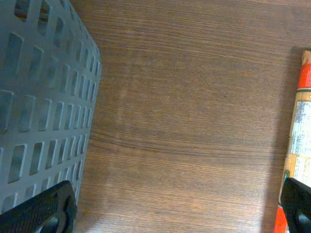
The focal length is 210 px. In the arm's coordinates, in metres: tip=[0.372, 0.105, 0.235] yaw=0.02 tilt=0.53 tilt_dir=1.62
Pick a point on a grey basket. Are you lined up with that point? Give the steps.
Grey basket: pixel (24, 103)
Going straight down, the gripper lands at: (181, 149)
Offset right in the image ~ -0.125 m
Offset up in the image ~ 0.049 m
Image right, in the arm's axes = (cos(yaw), sin(yaw)) = (cos(0.02), sin(0.02)) = (1.000, 0.020)
Image up, in the arm's axes = (-sin(yaw), cos(yaw)) = (-0.020, 1.000)
Move = offset right * image right + offset up * image up = -0.125 * (1.000, 0.020) + 0.049 * (-0.020, 1.000) = (-0.126, 0.046) m
New position = tip + move = (0.372, 0.105) + (-0.126, 0.046) = (0.246, 0.151) m
Length of the move = sqrt((-0.126)**2 + 0.046**2) = 0.134 m
Lined up (within 0.02 m)? 0.134 >= 0.02, so no
